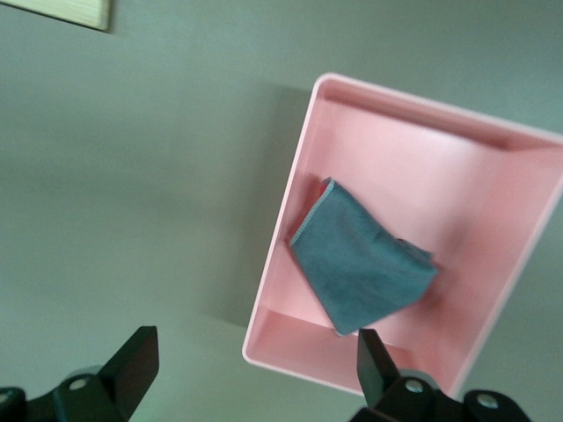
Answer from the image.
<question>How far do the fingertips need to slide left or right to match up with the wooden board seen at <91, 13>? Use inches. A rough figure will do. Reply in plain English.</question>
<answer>To be in line with the wooden board seen at <91, 13>, the fingertips should slide 8 in to the left.</answer>
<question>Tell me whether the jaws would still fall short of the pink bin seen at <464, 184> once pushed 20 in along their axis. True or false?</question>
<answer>false</answer>
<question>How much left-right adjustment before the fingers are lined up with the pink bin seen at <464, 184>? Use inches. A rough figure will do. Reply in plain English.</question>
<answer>For the fingers to line up with the pink bin seen at <464, 184>, the hand should shift 9 in to the right.</answer>
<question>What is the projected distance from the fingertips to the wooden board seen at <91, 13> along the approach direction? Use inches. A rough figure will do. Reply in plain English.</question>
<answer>The remaining forward travel before the fingers are even with the wooden board seen at <91, 13> is 10 in.</answer>
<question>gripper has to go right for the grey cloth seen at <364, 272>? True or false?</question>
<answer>true</answer>
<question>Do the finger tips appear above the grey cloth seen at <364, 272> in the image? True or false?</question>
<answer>False.</answer>
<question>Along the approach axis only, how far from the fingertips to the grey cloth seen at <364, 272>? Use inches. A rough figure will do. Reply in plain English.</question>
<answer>Looking down the gripper's axis, the fingertips are behind the grey cloth seen at <364, 272> by 10 in.</answer>
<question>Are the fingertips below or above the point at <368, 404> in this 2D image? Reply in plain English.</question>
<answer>In the 2D image, the fingertips are above the point at <368, 404>.</answer>
